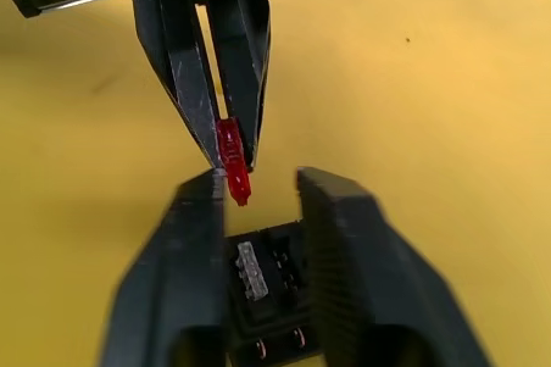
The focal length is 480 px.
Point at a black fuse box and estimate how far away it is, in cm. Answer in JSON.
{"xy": [272, 333], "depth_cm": 16.6}
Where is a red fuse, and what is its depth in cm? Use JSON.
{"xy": [228, 138], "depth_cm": 11.8}
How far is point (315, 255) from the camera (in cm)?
8.7
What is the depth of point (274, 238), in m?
0.174
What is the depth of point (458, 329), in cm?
6.3
